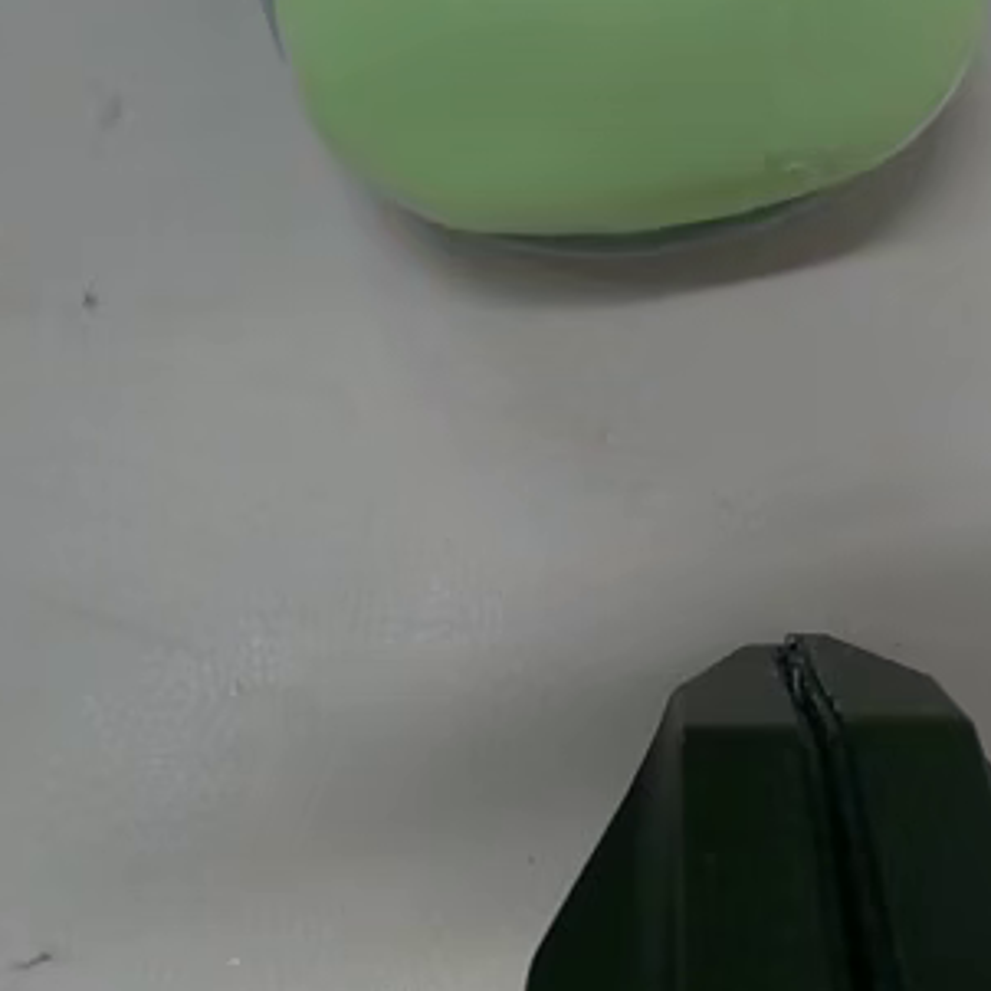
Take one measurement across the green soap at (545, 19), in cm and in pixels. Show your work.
Physical size ~ 4.8 cm
Edges: (280, 19), (982, 19)
Size in pixels = 982 - 280 = 702 px
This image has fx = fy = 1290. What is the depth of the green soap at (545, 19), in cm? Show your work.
Depth = focal length * physical size / size in pixels = 1290 * 4.8 / 702 = 8.8 cm
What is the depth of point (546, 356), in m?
0.10
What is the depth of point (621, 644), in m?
0.10
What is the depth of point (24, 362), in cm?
10.2
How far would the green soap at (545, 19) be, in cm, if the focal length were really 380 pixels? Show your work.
Depth = focal length * physical size / size in pixels = 380 * 4.8 / 702 = 2.6 cm
